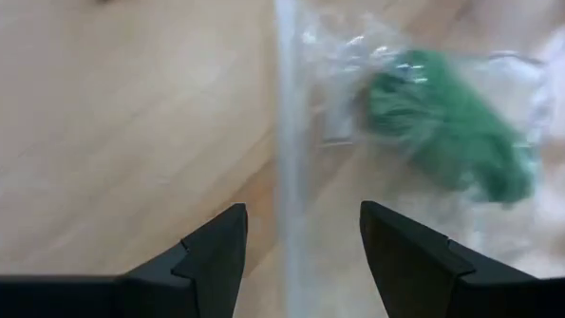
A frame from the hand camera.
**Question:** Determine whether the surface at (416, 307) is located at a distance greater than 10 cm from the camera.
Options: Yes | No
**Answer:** No

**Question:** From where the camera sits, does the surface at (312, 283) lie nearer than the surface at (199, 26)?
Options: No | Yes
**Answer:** No

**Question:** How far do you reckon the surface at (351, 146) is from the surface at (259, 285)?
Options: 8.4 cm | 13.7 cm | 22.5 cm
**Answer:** 8.4 cm

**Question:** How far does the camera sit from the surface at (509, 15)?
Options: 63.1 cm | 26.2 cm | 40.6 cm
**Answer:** 26.2 cm

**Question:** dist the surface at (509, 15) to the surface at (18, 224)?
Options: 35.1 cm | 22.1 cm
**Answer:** 35.1 cm

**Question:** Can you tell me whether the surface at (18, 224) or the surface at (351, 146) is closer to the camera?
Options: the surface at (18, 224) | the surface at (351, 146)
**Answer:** the surface at (18, 224)

